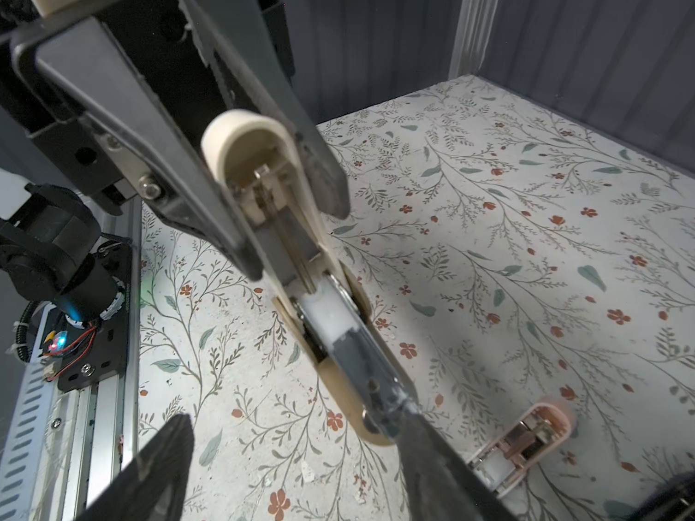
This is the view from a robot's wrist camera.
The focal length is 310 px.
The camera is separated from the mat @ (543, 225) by 16.6in.
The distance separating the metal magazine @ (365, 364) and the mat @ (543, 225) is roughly 15.8in.
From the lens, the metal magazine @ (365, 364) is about 4.0in away.
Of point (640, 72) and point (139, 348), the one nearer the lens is point (139, 348).
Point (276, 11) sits 4.5in from the camera.
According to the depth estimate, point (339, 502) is 9.6in from the camera.
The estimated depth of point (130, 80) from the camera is 2.7in.
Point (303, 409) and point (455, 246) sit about 9.9in from each other.
